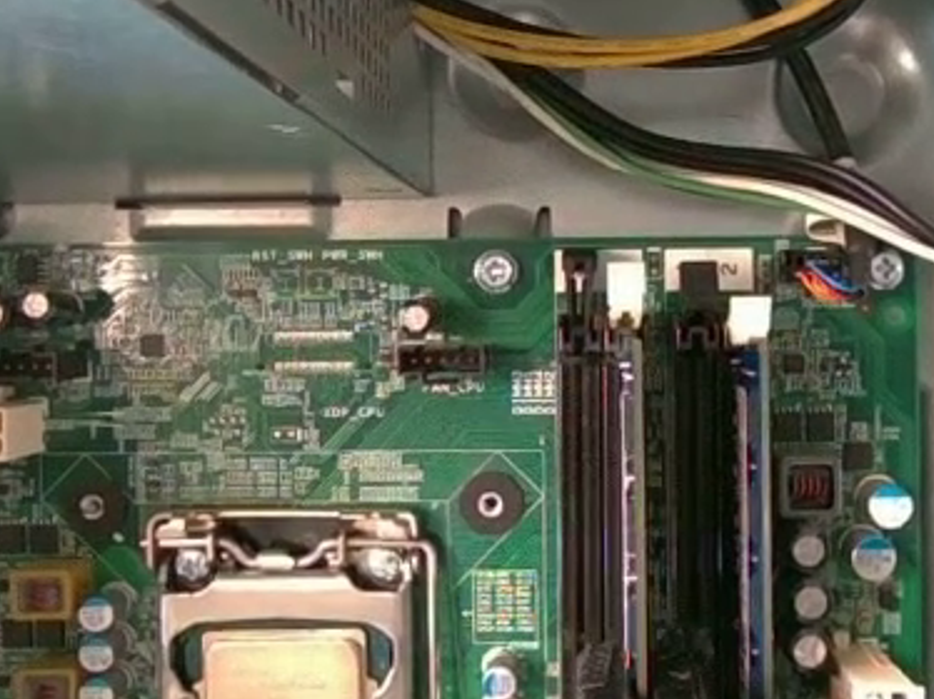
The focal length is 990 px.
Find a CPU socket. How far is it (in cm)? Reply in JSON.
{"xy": [295, 612], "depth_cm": 18.0}
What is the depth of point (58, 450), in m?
0.185
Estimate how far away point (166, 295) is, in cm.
18.6
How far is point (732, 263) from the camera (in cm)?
18.2
